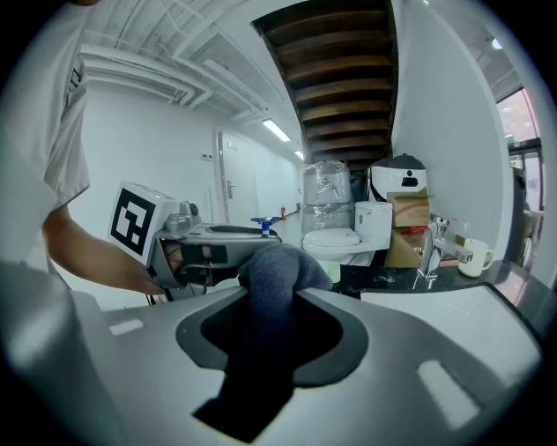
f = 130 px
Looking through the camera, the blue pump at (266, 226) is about 0.155 meters away.
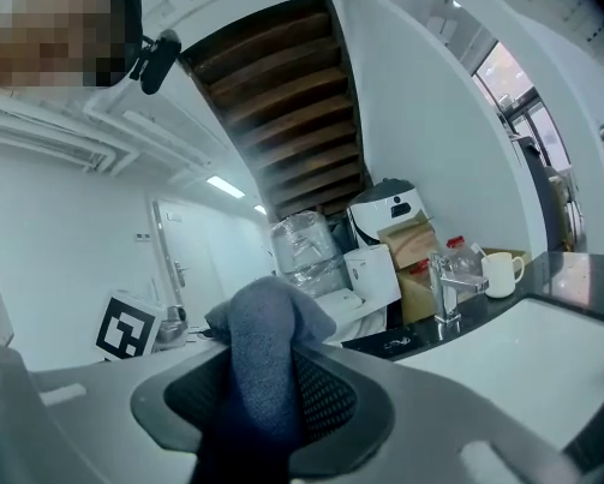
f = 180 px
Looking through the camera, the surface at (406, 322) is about 1.071 meters away.
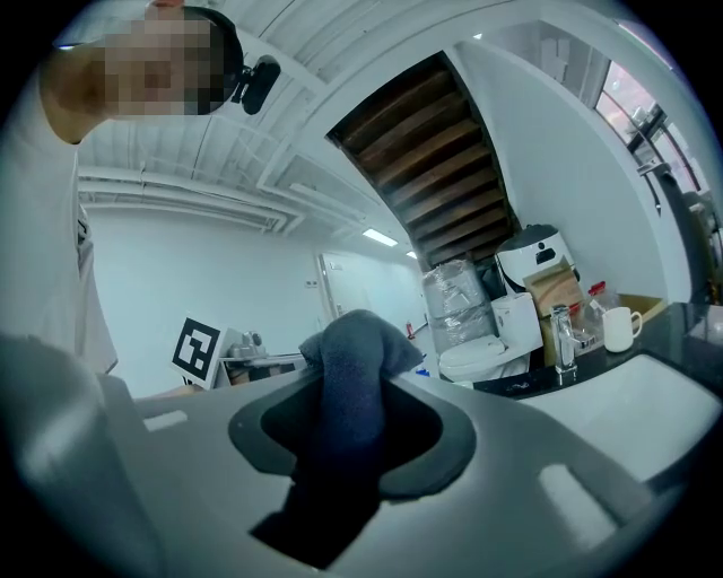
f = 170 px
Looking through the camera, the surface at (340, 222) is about 2.756 meters away.
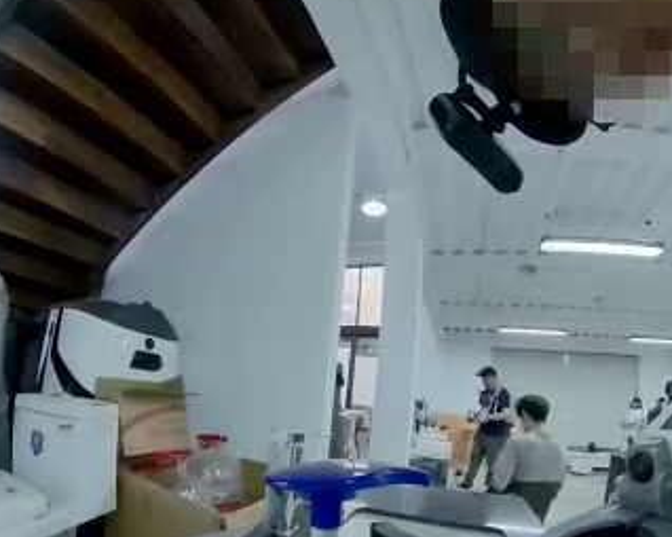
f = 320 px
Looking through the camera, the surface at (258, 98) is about 1.744 meters away.
